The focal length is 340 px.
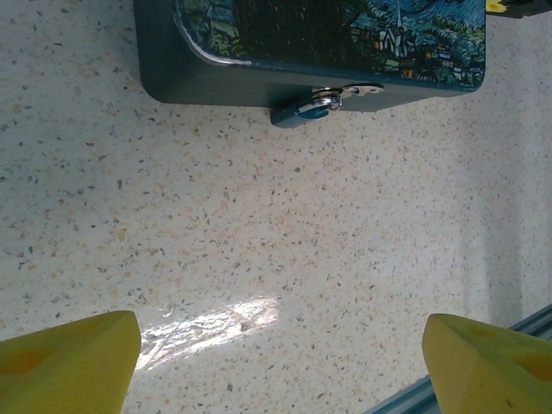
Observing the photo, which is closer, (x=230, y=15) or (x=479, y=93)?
(x=230, y=15)

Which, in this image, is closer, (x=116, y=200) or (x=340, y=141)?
(x=116, y=200)

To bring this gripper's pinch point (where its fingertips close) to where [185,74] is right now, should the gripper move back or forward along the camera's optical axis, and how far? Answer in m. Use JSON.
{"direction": "forward", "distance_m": 0.029}

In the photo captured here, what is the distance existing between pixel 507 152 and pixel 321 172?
252 millimetres

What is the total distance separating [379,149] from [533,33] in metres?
0.277

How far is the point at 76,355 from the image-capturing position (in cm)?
6.7

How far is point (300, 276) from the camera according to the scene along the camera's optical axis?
0.219 meters

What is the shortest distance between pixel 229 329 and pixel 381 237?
0.133m

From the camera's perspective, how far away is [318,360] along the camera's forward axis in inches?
9.11

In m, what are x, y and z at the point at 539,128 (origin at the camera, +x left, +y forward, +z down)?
(-0.306, 0.386, -0.090)

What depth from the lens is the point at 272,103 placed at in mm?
187

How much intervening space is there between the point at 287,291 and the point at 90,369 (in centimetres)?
15.2

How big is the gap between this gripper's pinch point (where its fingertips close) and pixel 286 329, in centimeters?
13.1

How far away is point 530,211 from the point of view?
385 mm

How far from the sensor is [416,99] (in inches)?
7.76

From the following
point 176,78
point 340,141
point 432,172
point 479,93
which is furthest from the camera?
point 479,93

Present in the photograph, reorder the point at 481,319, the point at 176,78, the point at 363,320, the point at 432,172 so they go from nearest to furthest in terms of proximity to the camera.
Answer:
the point at 176,78 < the point at 363,320 < the point at 432,172 < the point at 481,319

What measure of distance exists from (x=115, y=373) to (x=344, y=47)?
0.438 feet

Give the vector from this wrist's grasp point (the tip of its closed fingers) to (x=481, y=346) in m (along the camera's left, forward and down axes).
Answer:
(-0.042, -0.023, -0.005)

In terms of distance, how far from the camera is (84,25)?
150 millimetres

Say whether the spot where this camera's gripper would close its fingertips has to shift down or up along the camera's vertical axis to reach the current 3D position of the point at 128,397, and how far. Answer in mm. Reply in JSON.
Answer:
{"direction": "down", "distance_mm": 62}

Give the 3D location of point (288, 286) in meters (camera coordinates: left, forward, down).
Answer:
(-0.008, 0.215, 0.051)

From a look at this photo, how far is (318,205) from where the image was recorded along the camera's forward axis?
224 mm

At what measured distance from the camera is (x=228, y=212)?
7.52 inches

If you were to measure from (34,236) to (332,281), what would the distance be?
17.4 centimetres

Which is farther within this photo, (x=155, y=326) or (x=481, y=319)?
(x=481, y=319)

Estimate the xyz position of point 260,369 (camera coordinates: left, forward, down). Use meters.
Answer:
(0.009, 0.207, 0.101)
